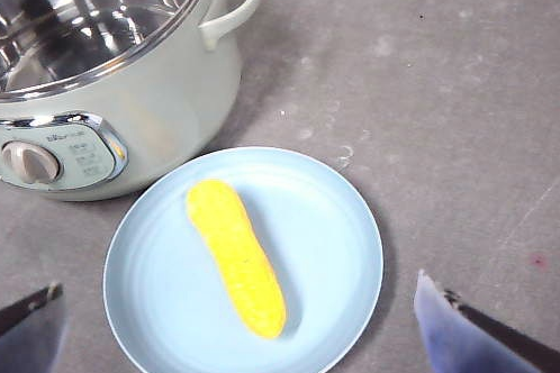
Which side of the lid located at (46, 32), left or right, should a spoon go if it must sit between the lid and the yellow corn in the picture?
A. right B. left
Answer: A. right
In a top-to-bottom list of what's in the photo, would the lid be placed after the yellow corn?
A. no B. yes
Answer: A. no
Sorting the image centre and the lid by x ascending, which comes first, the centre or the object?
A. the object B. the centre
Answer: A. the object
